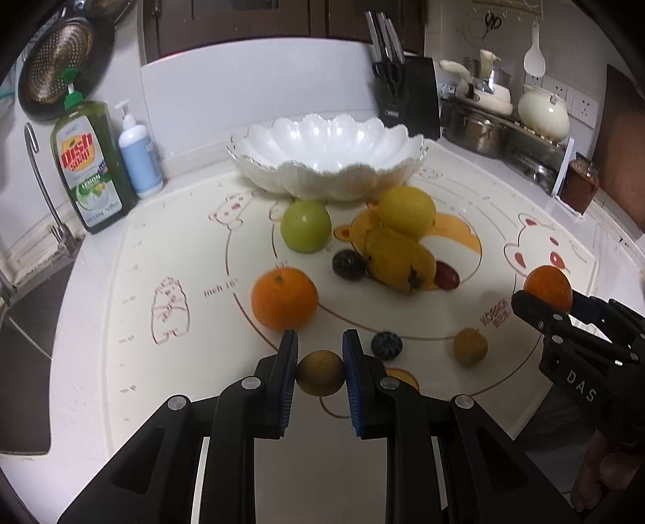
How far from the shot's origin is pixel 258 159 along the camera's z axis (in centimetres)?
35.8

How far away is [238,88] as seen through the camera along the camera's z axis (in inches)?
14.22

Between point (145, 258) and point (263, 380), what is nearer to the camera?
point (263, 380)

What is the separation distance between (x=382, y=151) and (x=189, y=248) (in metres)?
0.338

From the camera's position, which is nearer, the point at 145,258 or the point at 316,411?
the point at 316,411

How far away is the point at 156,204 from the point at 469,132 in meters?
0.730

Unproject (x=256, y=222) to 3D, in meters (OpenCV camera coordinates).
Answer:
(-0.073, -0.060, 0.276)

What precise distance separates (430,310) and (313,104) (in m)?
0.498

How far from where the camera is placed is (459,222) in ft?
0.906

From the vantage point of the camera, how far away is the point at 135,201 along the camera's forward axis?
34.1 cm

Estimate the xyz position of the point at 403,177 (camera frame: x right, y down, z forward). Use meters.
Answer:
(0.096, -0.110, 0.259)

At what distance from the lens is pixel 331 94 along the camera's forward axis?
456mm

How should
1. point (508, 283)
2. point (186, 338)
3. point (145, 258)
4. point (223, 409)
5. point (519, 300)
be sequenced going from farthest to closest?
point (145, 258)
point (508, 283)
point (186, 338)
point (519, 300)
point (223, 409)

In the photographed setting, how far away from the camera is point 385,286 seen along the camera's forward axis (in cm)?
20.8

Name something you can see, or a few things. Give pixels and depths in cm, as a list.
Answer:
- small brown-green fruit (321, 372): 9.9 cm
- bowl (327, 148): 40.9 cm

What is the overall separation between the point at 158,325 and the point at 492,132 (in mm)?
770

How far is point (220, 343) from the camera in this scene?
0.172 metres

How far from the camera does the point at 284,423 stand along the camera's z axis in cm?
6.7
